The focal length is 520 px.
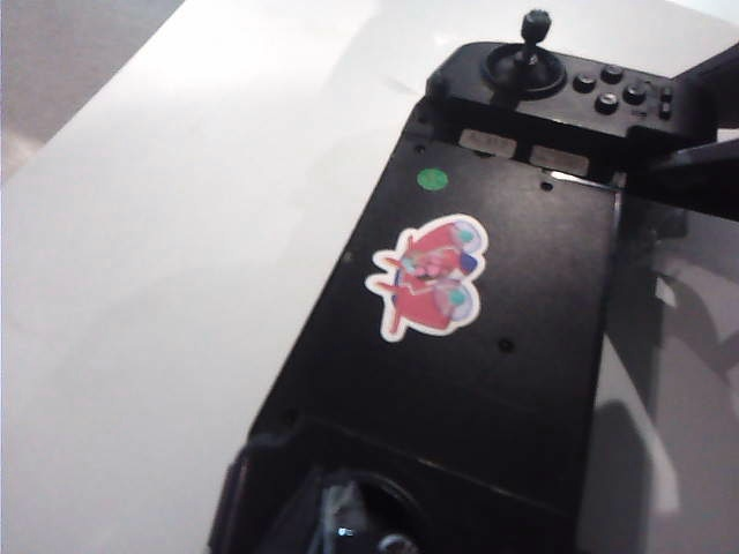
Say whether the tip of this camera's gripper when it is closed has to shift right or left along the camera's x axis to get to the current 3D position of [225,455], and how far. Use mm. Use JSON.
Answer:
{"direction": "left", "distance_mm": 35}

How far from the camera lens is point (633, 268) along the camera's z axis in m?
0.206

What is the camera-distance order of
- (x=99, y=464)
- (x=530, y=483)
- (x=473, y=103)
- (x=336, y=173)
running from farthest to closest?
(x=336, y=173), (x=473, y=103), (x=99, y=464), (x=530, y=483)

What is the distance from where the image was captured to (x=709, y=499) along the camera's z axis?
0.531ft

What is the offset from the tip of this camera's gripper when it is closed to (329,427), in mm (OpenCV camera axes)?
(-3, -1, 33)

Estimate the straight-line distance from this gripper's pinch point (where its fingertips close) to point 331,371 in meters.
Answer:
0.047

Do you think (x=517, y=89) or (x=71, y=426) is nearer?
(x=71, y=426)

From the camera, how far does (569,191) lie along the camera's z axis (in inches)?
7.14

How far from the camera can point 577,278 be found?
0.530 ft

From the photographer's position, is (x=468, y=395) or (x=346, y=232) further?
(x=346, y=232)

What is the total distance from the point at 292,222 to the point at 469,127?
0.245ft

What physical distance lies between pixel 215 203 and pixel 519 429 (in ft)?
0.442

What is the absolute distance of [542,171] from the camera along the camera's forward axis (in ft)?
0.610

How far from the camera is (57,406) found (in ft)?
0.502

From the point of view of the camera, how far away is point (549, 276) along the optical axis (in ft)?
0.530

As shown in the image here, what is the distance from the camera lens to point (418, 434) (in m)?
0.130

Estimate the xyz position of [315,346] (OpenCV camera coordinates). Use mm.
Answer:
(-17, 19, 144)

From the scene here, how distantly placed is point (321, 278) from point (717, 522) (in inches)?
5.75

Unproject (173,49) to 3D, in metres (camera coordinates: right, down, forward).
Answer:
(-0.095, -0.106, 0.243)

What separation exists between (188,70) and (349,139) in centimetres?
8.1

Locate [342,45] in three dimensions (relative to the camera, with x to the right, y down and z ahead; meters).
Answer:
(-0.018, -0.115, 0.259)

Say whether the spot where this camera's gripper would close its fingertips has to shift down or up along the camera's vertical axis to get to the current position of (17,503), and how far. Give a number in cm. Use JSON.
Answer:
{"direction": "down", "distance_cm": 2.2}

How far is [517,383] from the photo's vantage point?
141mm

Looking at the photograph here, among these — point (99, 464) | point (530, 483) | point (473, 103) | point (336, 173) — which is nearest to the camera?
point (530, 483)

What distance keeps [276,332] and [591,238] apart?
0.108m

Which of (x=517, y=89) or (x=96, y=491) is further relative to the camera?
(x=517, y=89)

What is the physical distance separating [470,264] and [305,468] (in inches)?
3.06
